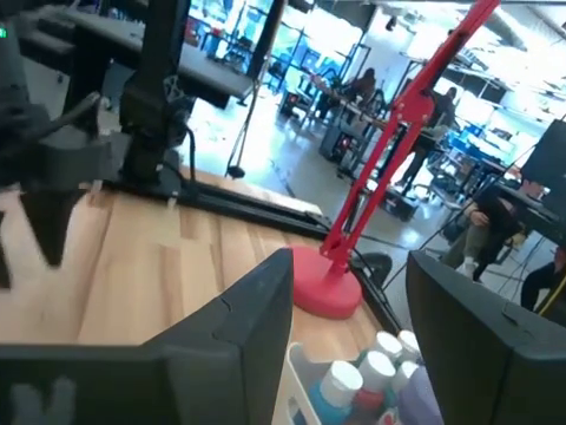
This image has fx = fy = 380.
Hey, how wide's the white cap at pixel (341, 383) in mm?
25 millimetres.
Report the depth value at the white cap at pixel (341, 383). Measure in mm.
279 millimetres.
